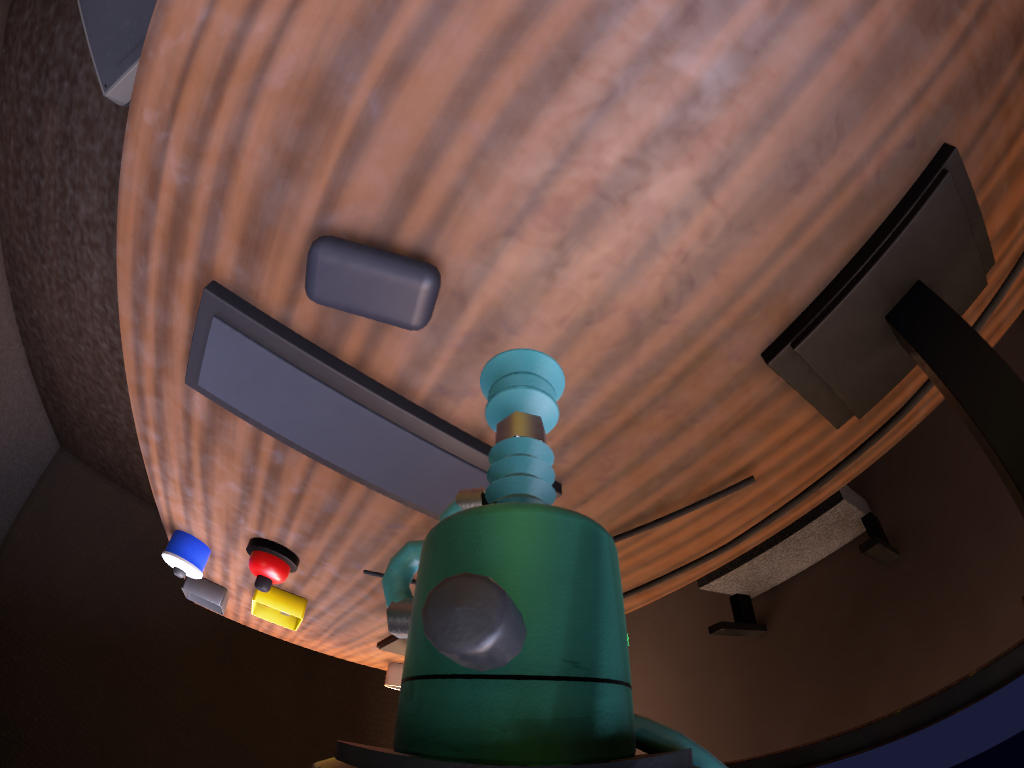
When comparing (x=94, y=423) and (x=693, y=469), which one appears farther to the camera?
(x=94, y=423)

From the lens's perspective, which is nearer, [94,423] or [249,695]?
[94,423]

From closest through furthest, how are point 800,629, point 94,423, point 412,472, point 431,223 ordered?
point 431,223 → point 412,472 → point 800,629 → point 94,423

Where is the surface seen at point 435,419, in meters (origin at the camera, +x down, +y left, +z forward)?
(0.036, 0.077, 0.424)

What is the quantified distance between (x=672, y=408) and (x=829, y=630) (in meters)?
1.373

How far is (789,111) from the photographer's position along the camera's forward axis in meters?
0.222

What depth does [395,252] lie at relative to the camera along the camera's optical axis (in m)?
0.315

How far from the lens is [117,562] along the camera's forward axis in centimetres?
179.3

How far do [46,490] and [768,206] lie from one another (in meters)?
3.882

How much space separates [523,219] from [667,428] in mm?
268

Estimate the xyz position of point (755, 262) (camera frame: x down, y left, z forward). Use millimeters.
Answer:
(-101, -203, 306)

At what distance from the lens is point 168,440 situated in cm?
48.9

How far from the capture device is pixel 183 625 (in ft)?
6.078

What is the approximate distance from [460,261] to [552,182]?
0.094 metres

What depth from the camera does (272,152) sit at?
0.256m

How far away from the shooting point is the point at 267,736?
66.32 inches

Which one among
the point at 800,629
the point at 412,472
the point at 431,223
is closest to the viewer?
the point at 431,223

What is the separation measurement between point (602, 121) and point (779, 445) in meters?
0.423

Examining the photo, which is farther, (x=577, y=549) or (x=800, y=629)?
(x=800, y=629)

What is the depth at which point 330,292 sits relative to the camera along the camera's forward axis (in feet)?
1.001

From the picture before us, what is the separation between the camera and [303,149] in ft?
0.845

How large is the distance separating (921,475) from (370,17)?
1734 mm

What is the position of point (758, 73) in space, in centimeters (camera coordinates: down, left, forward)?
(-21.8, -17.3, 20.8)
